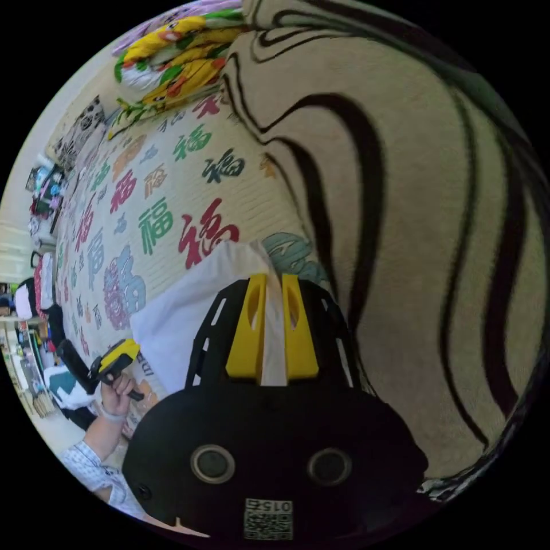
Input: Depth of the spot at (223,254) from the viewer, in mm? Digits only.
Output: 155
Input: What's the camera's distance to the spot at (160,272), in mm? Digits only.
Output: 163
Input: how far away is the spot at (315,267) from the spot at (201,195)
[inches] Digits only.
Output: 6.1
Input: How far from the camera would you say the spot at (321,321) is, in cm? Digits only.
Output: 7.9
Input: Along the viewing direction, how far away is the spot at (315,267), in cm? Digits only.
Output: 14.5
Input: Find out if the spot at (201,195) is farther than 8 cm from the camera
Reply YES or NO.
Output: YES
